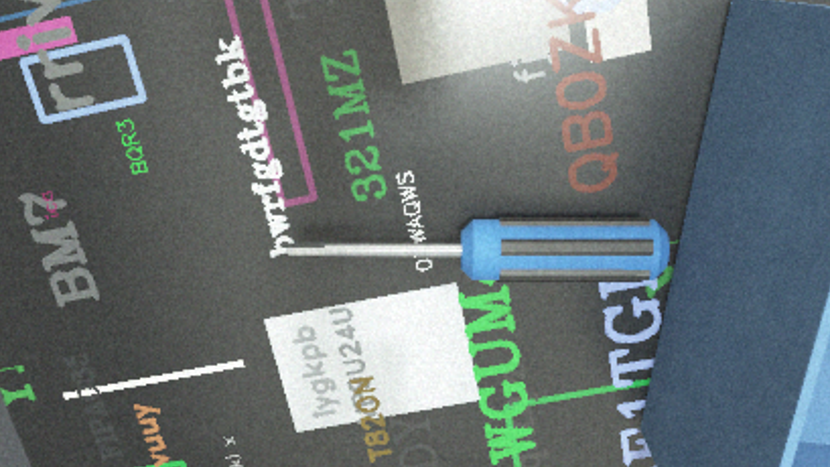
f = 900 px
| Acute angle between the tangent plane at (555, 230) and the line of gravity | 36° |
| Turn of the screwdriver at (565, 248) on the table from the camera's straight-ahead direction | 86° |
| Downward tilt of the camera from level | 74° |
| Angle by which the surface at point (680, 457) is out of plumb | 0° |
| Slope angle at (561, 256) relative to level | 6° |
